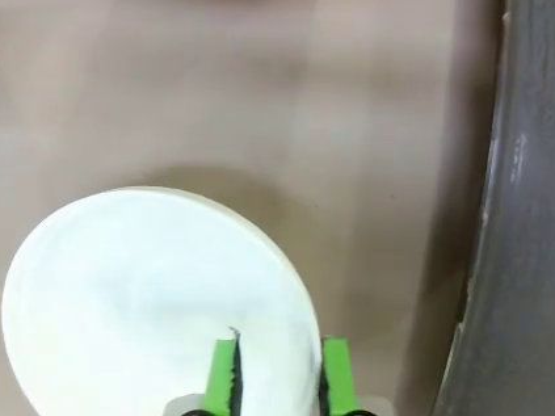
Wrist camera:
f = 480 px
estimated depth of the spot at pixel (89, 362) ... 17.4 cm
the spot at pixel (284, 3) depth (from camera) ... 16.6 cm
z offset the spot at pixel (7, 357) from the spot at pixel (30, 42) ... 3.3 cm
viewer distance to the spot at pixel (215, 274) ... 16.0 cm
the spot at pixel (343, 244) distance from lens ... 18.4 cm
